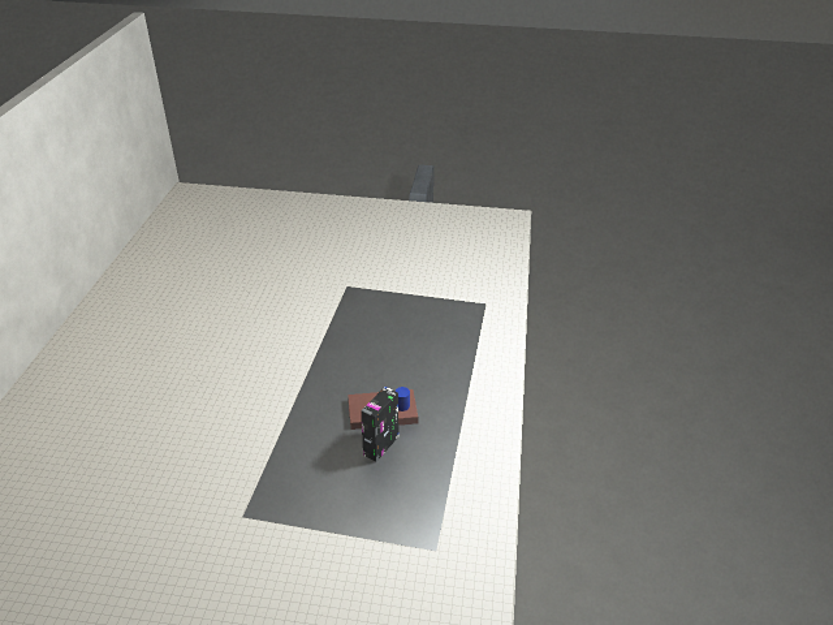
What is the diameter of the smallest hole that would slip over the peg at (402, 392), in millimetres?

21

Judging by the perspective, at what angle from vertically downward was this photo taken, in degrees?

52

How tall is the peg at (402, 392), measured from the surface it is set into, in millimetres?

28

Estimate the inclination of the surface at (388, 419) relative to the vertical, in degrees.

0

